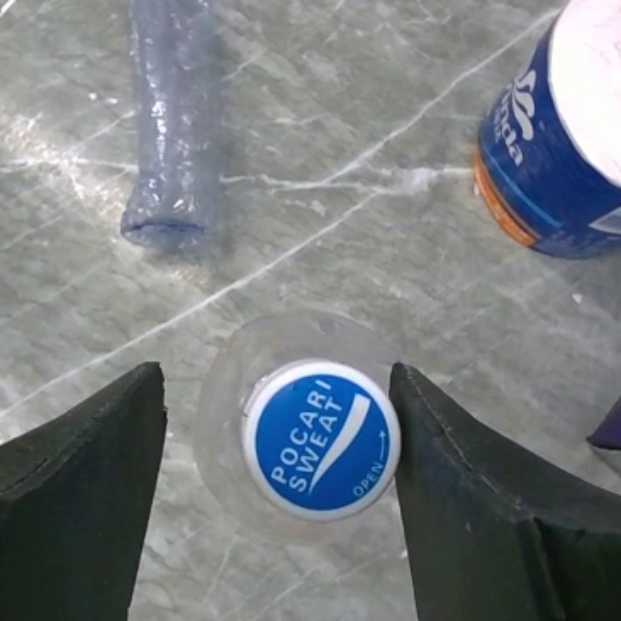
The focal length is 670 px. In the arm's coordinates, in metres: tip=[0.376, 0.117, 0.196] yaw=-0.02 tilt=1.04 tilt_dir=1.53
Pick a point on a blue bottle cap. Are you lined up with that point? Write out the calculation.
Blue bottle cap: pixel (321, 421)
Going straight down, the gripper lands at: (273, 381)
Gap right in the image ≈ 0.010 m
Gap up in the image ≈ -0.009 m
Image right, in the arm's axes = (cos(yaw), sin(yaw)) = (cos(-0.02), sin(-0.02)) = (1.000, -0.020)
Image up, in the arm's axes = (-sin(yaw), cos(yaw)) = (0.020, 1.000)
Move = gap right · image right + gap up · image up = 0.010 · (1.000, -0.020) + (-0.009) · (0.020, 1.000) = (0.010, -0.009) m
Target = tip + move = (0.376, 0.117) + (0.010, -0.009) = (0.386, 0.108) m
Distance to move = √(0.010² + (-0.009)²) = 0.013 m
Lined up (within 0.02 m)? 0.013 < 0.02, so yes
